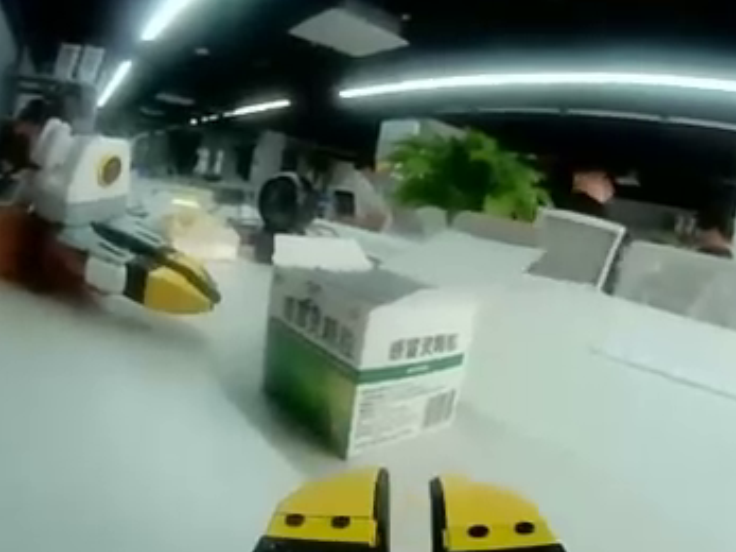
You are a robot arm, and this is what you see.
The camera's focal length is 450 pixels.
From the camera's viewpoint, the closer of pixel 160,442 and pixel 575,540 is pixel 575,540.
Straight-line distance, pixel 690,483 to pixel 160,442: 10.6 in.
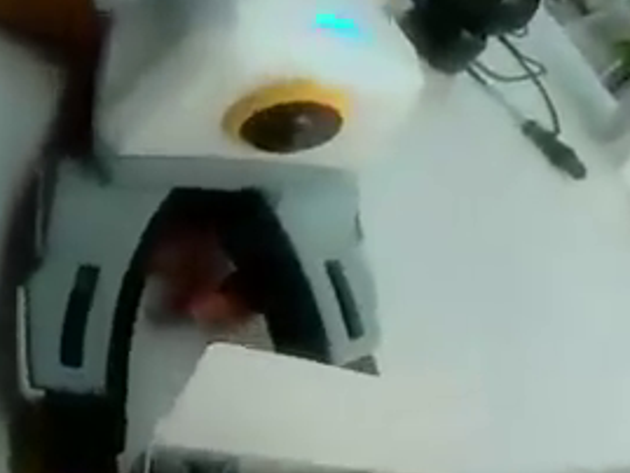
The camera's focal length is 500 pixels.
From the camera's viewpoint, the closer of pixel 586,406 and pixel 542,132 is pixel 586,406.
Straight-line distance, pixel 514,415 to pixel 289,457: 7.8 in.
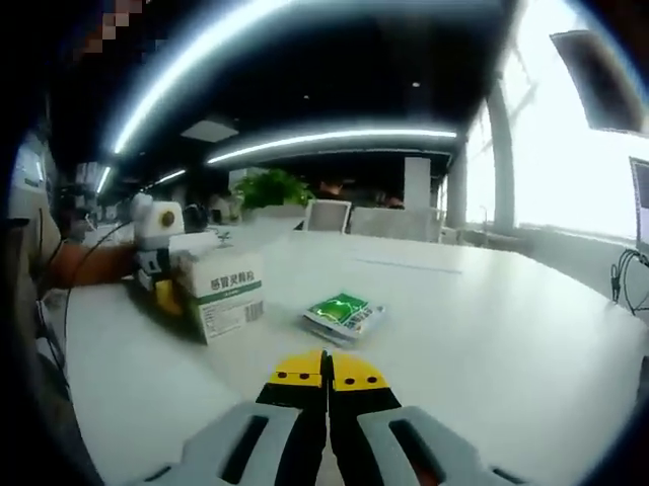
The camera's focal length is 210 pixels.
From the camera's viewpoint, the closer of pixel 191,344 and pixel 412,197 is pixel 191,344.
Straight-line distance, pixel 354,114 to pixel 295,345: 148.8 in.
